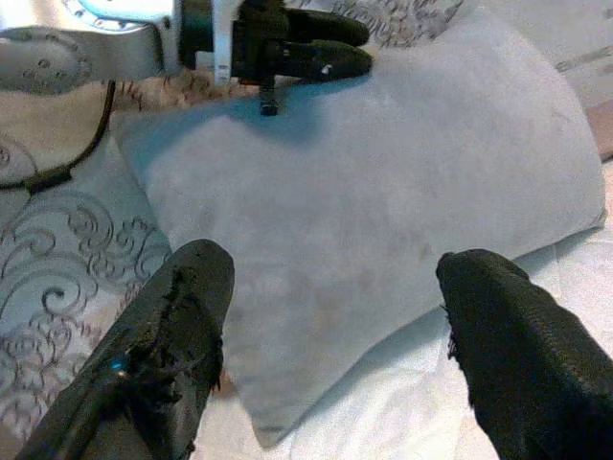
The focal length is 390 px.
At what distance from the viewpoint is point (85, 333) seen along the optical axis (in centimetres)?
28.2

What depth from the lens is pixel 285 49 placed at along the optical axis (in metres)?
0.261

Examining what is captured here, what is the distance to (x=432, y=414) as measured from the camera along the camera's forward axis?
26.2cm

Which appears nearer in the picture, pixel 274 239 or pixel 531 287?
pixel 531 287

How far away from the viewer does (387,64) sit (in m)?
0.309

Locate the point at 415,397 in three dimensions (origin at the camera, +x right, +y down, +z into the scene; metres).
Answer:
(0.077, 0.120, 0.274)

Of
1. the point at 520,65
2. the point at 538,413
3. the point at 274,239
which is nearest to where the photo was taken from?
the point at 538,413

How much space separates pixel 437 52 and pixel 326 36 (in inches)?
4.05

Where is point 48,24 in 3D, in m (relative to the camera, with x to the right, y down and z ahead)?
(-0.134, -0.105, 0.202)

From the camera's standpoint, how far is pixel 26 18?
0.199 metres

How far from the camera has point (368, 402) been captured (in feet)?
0.906

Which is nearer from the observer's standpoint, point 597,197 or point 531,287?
point 531,287

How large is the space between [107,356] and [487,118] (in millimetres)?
317

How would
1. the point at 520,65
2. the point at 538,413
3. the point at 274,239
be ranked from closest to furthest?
1. the point at 538,413
2. the point at 274,239
3. the point at 520,65

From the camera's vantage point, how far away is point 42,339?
0.275 meters

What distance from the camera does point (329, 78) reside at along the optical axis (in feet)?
0.931

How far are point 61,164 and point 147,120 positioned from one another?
6.6 centimetres

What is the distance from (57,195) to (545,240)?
15.30 inches

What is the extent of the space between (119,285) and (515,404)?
28.3 cm

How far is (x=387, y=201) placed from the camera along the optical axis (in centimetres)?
26.8

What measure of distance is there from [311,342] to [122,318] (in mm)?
202

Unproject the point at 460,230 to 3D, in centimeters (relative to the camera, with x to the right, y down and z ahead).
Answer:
(11.3, 0.3, 28.5)

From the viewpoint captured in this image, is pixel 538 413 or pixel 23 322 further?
pixel 23 322
